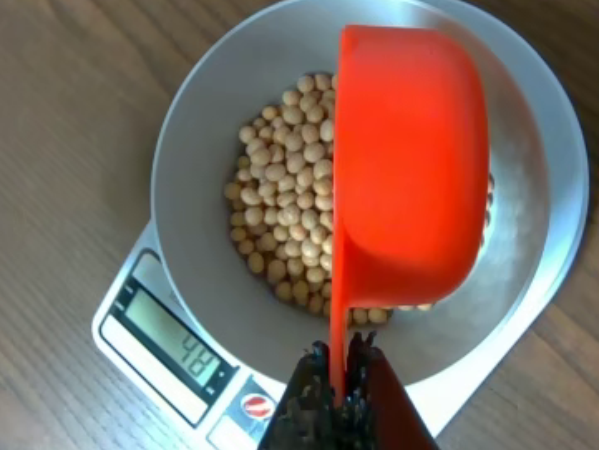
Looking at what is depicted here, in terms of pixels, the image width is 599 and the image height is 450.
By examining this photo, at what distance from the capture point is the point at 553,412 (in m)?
0.216

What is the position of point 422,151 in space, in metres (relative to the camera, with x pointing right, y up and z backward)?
(0.021, 0.012, -0.089)

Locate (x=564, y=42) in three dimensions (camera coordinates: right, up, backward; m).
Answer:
(0.108, 0.074, -0.209)

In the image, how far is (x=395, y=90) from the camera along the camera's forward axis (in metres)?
0.091

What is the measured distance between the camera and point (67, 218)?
288mm

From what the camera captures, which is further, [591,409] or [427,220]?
[591,409]

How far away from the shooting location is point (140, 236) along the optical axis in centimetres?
25.0

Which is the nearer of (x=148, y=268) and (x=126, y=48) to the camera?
(x=148, y=268)

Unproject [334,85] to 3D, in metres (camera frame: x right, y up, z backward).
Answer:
(0.013, 0.049, -0.189)

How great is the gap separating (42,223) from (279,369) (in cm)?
18.8

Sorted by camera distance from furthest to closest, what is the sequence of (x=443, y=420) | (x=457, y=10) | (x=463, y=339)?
(x=443, y=420), (x=457, y=10), (x=463, y=339)

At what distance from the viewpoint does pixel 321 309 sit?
19.5cm

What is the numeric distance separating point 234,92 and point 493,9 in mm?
118

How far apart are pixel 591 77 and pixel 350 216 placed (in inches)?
6.68

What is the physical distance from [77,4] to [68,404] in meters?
0.210

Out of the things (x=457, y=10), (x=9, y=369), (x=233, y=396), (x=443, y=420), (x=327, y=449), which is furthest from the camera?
(x=9, y=369)

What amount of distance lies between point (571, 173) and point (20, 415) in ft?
0.978

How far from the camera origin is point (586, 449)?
21.3cm

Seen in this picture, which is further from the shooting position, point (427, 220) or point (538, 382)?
point (538, 382)

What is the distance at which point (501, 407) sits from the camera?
222 millimetres

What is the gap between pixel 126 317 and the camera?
0.853ft

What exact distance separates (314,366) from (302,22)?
0.112 m

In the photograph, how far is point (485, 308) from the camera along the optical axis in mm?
154
